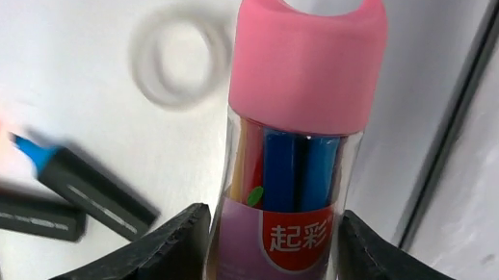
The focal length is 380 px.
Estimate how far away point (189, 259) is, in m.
0.121
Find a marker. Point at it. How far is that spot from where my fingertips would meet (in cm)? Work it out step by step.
Where the fingertips would meet: at (270, 216), depth ~ 14.9 cm
Marker: at (65, 172), depth ~ 22.5 cm
Ahead = object depth - fingertip depth = 22.5 - 14.9 = 7.6 cm
Right of the fingertips ~ -12.6 cm
Down from the fingertips ~ -1.7 cm
Distance = sqrt(ahead**2 + right**2 + down**2) = sqrt(7.6**2 + (-12.6)**2 + (-1.7)**2) = 14.8 cm
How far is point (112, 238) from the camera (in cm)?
24.9
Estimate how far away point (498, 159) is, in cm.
21.4
